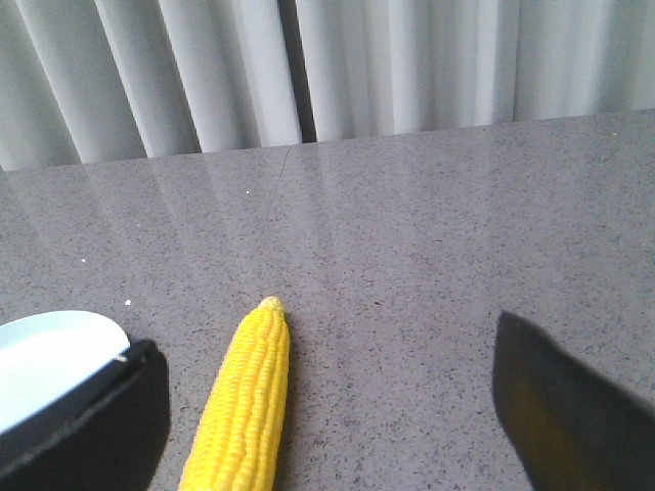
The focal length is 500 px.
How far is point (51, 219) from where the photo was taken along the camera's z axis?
2.097 feet

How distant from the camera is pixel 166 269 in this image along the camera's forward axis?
1.678 feet

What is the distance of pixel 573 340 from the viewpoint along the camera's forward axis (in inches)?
14.43

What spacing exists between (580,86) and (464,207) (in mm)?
296

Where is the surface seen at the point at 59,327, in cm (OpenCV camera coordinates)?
(-22.9, 8.2, 44.1)

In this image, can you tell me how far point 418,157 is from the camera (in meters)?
0.648

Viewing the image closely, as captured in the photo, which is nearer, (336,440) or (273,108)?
(336,440)

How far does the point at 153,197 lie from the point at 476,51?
0.462 meters

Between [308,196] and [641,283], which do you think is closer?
[641,283]

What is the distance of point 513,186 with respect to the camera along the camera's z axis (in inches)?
21.93

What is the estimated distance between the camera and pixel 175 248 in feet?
1.780

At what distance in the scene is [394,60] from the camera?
67.3 centimetres

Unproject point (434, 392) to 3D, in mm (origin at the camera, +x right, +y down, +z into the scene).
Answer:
(75, 108, 344)

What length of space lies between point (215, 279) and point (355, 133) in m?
0.366

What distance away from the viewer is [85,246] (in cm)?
57.2

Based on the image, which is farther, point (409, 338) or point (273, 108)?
point (273, 108)

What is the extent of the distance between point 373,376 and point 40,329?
292mm

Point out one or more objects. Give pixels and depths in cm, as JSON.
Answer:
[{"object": "plate", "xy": [46, 363], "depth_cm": 41.7}, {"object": "corn", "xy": [244, 401], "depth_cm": 30.1}]
